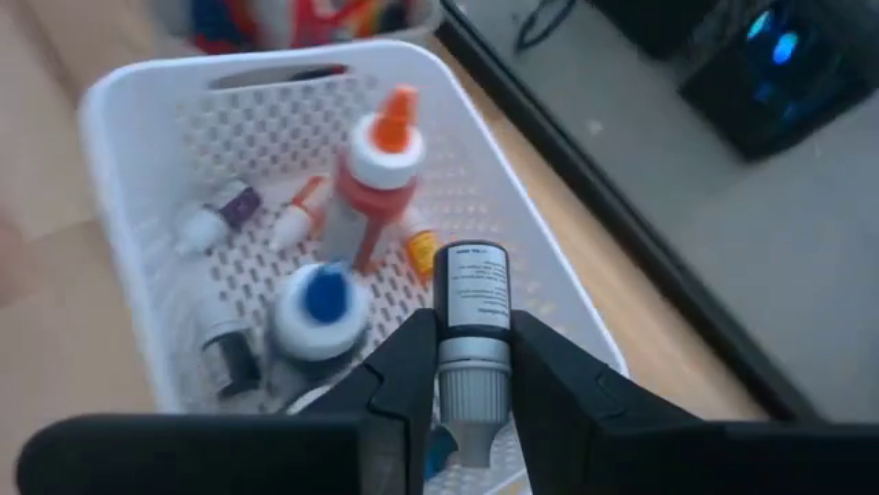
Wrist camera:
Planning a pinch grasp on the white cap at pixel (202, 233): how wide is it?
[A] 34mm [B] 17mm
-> B
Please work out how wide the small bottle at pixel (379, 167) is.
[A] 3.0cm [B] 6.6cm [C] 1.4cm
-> A
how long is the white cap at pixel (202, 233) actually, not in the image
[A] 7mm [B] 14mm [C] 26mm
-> C
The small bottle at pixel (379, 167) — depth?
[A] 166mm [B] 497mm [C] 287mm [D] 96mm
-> A
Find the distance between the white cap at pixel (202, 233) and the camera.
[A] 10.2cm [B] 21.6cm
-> B
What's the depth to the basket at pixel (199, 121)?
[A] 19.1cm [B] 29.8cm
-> A
